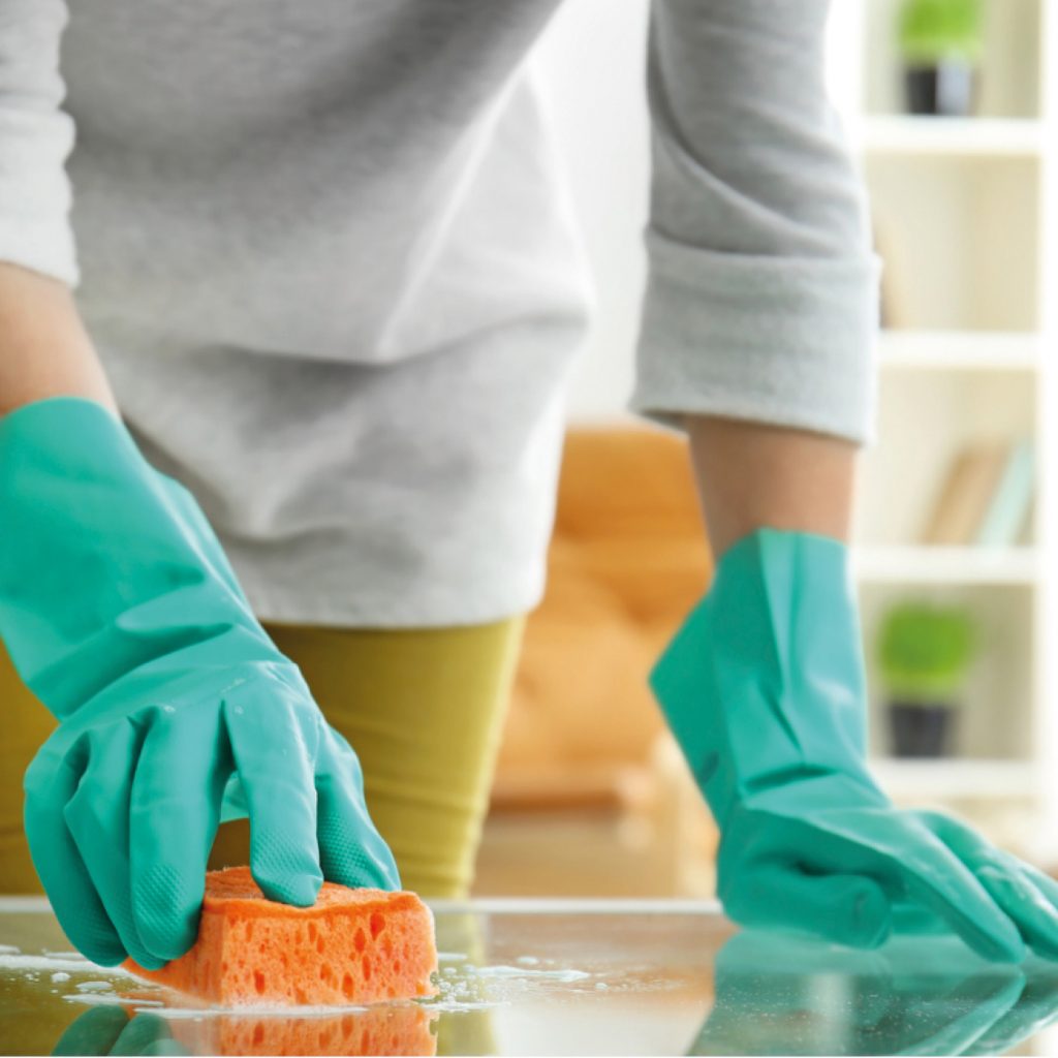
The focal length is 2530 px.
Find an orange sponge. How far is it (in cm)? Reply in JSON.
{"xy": [303, 946], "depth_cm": 93.7}
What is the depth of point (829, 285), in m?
1.115
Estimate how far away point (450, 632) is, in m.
1.208
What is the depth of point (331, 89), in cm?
113.3
